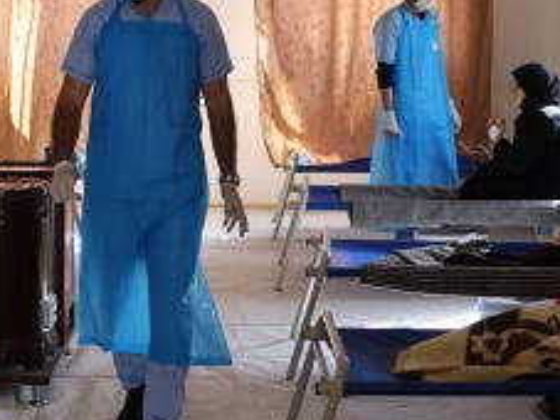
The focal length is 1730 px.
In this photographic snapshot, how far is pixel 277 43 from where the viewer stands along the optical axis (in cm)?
952

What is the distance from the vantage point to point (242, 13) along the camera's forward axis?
9.80 meters

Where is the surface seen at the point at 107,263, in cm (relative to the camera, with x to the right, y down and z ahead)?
(-48, 15, 480)

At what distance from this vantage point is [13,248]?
5223 millimetres

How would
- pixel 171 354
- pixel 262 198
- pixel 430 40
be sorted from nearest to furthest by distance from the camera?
1. pixel 171 354
2. pixel 430 40
3. pixel 262 198

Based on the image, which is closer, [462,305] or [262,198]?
[462,305]

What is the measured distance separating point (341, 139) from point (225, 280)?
7.16 ft

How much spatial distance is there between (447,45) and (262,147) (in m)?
1.26

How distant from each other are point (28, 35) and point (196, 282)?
4.96 metres

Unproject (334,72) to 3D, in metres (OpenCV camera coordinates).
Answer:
(0.30, -0.75, 9.55)

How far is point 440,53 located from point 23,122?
2.72m

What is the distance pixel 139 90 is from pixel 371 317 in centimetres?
242

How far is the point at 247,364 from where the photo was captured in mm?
5993

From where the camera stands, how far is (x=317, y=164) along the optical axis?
8.82m

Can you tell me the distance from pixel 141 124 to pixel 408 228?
7.54 feet

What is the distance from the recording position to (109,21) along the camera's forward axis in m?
4.73

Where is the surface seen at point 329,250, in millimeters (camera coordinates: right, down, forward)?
(166, 137, 5865)

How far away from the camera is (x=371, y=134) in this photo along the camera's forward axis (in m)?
9.65

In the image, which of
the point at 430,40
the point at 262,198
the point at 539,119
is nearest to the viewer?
the point at 539,119

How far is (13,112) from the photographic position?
31.5 feet

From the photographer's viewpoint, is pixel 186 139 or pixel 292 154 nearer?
pixel 186 139

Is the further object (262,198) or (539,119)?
(262,198)

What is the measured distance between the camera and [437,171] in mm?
8007
